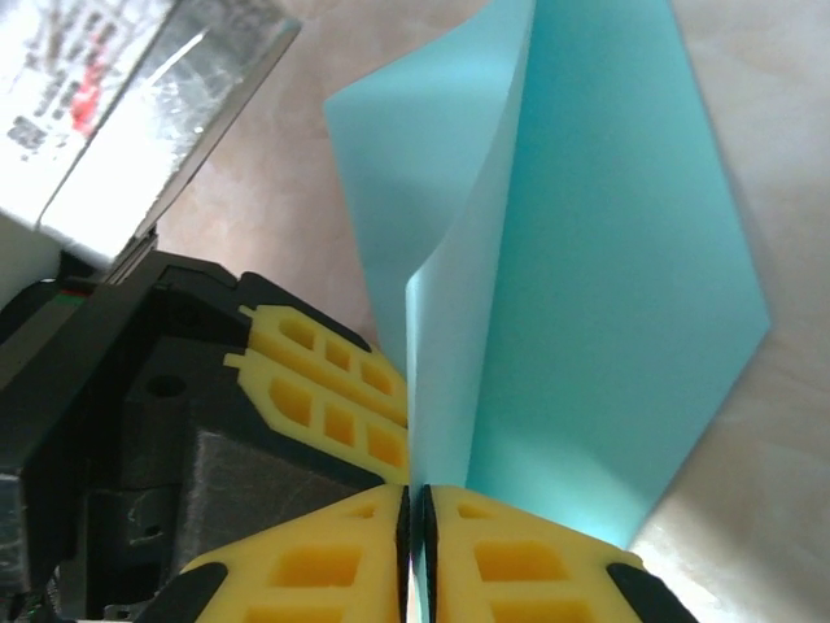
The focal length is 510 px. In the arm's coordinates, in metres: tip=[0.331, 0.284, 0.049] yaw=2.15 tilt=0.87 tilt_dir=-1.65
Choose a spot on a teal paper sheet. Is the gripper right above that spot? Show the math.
Teal paper sheet: at (566, 401)
Where the gripper would land: (522, 471)
Gap right in the picture: about 0.011 m
Gap up in the picture: about 0.017 m
Picture right, in the arm's axes = (cos(yaw), sin(yaw)) = (cos(2.15), sin(2.15)) = (-0.547, 0.837)
Picture up, in the arm's axes = (-sin(yaw), cos(yaw)) = (-0.837, -0.547)
Move = gap right * picture right + gap up * picture up = 0.011 * (-0.547, 0.837) + 0.017 * (-0.837, -0.547) = (-0.020, 0.000) m
New position = tip + move = (0.331, 0.284) + (-0.020, 0.000) = (0.311, 0.284) m
Distance to move = sqrt((-0.020)^2 + 0.000^2) = 0.02000 m
Lined up (within 0.02 m)? 0.02000 >= 0.02, so no
